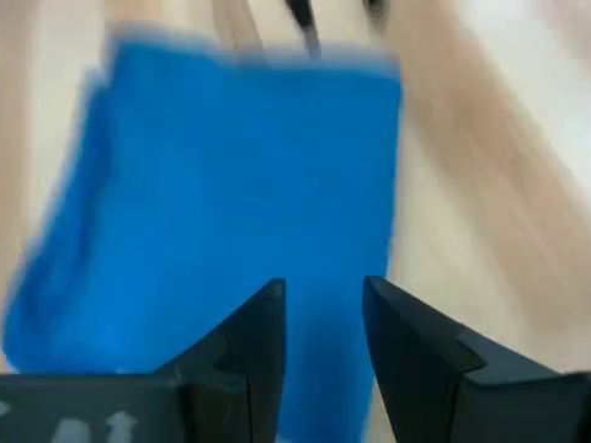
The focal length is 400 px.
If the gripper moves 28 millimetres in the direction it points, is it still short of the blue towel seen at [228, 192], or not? yes
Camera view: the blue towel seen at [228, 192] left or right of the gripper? left
